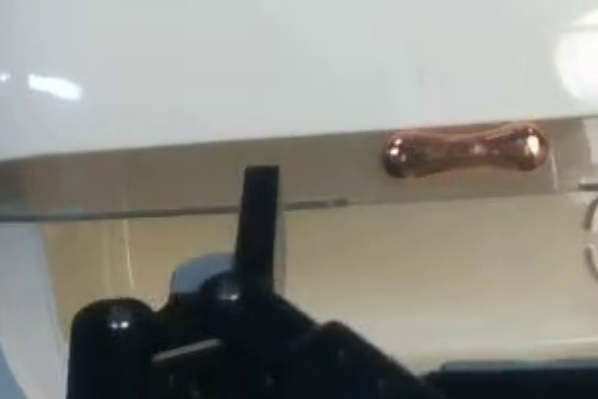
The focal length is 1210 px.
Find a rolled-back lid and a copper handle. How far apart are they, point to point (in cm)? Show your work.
Rolled-back lid: pixel (433, 6), depth ≈ 31.6 cm
Copper handle: pixel (463, 152), depth ≈ 31.8 cm
Offset in the image plane ≈ 3.8 cm
Depth offset = 31.8 - 31.6 = 0.2 cm
Straight-line distance = √(offset in the image plane² + depth offset²) = √(3.8² + 0.2²) = 3.8 cm
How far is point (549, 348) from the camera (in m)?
0.568
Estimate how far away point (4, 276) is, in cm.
45.7
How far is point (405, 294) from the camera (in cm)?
57.2
